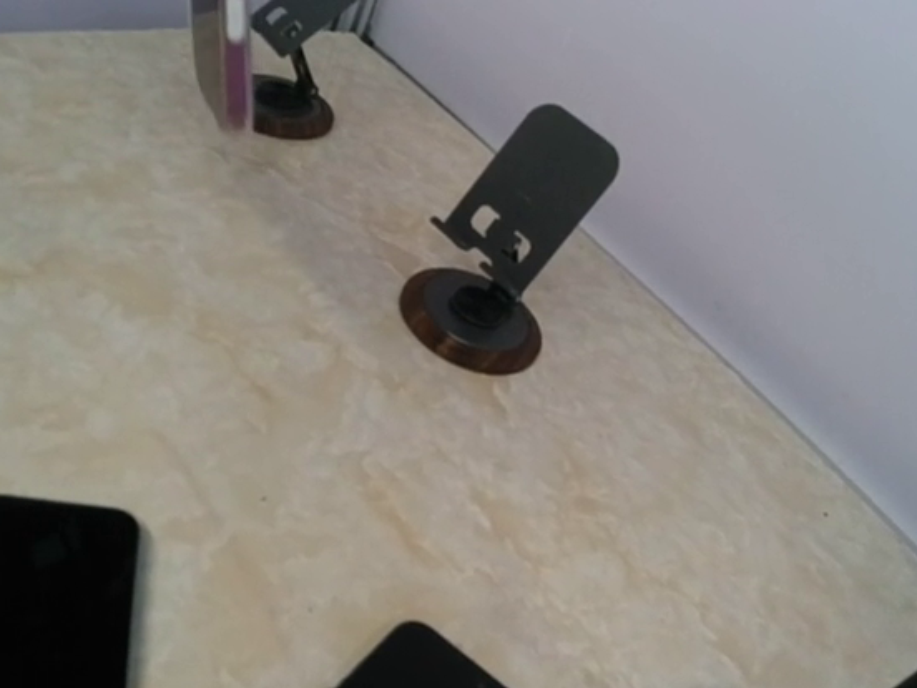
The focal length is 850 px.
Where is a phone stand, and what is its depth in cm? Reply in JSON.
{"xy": [549, 175], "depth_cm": 46.3}
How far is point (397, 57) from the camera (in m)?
0.825
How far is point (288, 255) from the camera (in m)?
0.508
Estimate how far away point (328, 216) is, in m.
0.553
